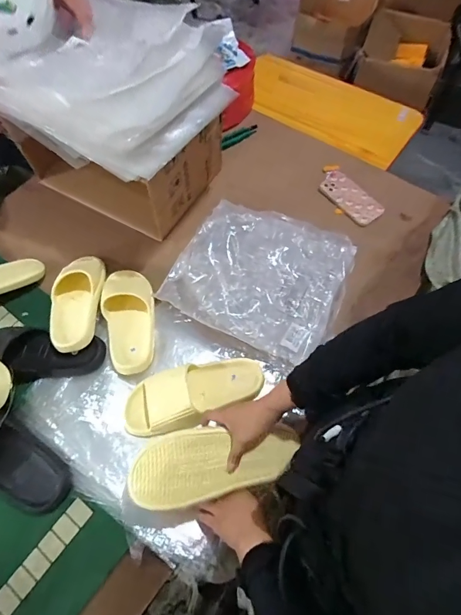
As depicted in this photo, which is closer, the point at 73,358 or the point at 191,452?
the point at 191,452

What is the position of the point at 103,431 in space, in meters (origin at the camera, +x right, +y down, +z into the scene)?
(-0.222, 0.216, 0.635)

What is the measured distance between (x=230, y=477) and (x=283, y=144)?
2.745 ft

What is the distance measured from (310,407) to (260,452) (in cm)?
11.8

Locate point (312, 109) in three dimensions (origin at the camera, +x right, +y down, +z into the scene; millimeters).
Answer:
(231, -560, 1024)

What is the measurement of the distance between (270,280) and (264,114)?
0.544m

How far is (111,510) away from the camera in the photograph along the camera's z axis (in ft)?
2.001

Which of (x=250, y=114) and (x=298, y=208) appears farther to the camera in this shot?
(x=250, y=114)

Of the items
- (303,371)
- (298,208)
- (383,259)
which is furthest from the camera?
(298,208)

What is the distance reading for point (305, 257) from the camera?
79.6 centimetres

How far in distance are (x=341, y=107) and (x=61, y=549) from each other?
47.50 inches

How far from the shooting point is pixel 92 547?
592 mm

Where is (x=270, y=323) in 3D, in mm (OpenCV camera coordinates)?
(82, 34, 753)

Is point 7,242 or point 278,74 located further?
point 278,74

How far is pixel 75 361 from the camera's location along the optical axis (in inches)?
27.54

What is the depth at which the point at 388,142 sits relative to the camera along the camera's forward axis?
1.041m

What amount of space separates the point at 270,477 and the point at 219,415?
12.1 cm

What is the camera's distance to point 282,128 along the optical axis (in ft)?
3.304

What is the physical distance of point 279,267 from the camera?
0.795 meters

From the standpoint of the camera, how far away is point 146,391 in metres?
0.664

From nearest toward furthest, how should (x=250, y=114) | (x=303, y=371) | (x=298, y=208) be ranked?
(x=303, y=371) < (x=298, y=208) < (x=250, y=114)

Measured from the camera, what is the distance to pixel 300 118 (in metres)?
1.026

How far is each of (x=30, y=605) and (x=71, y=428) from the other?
0.842 ft
